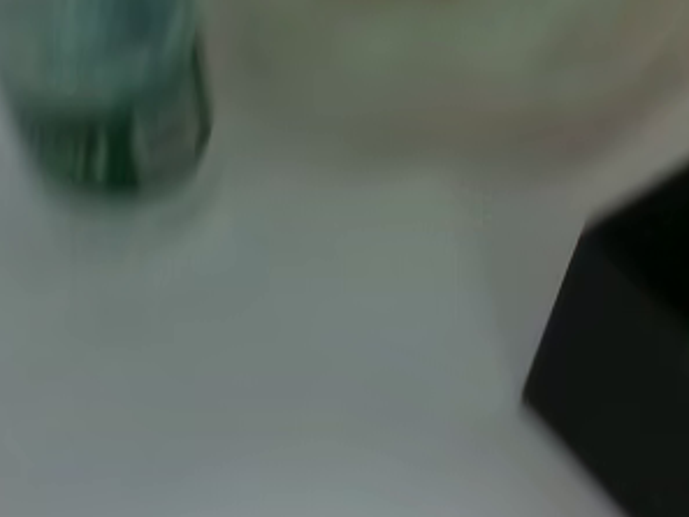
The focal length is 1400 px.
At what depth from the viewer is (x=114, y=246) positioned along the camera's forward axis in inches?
16.28

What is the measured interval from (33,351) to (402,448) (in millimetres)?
109

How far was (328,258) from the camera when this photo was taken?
1.356 feet

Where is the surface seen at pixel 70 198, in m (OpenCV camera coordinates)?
(-0.081, -0.018, 0.413)

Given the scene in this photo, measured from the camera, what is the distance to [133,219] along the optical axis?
418 mm

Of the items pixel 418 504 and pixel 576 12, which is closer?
pixel 418 504

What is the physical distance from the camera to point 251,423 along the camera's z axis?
1.282 ft

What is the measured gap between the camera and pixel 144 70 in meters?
0.354

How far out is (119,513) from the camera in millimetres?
379

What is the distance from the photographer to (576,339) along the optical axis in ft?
1.140

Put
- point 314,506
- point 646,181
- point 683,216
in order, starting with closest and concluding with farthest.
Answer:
point 683,216
point 314,506
point 646,181

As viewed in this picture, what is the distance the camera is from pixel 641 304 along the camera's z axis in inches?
12.20

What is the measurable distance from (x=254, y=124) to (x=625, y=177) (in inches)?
4.39

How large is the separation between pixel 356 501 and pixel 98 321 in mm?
91

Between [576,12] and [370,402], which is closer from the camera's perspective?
[370,402]

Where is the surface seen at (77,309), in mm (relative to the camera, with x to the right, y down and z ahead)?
(-78, 15, 405)

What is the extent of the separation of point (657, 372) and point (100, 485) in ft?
0.505

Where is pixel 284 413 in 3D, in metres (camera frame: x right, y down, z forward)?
(-0.017, 0.044, 0.392)

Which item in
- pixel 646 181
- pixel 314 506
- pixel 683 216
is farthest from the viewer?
pixel 646 181

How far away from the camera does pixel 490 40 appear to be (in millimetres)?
446

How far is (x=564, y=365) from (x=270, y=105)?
131 mm

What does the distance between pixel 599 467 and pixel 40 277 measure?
0.548ft

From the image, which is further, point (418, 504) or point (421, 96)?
point (421, 96)
